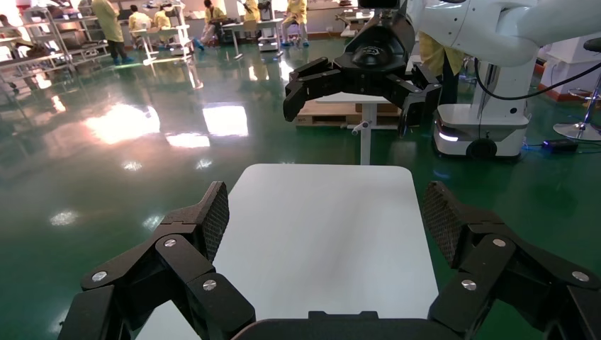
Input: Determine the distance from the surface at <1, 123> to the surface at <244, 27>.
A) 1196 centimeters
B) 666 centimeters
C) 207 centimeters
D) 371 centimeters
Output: D
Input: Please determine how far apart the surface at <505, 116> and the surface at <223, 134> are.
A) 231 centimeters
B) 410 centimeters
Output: A
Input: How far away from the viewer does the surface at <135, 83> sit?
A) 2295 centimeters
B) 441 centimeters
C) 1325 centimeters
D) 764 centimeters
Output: B
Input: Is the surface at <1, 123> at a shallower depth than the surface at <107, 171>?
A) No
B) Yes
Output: A
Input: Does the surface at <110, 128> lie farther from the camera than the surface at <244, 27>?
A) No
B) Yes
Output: A
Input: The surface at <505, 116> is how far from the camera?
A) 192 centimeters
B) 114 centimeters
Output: A
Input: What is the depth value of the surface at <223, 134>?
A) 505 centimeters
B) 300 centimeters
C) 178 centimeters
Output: B
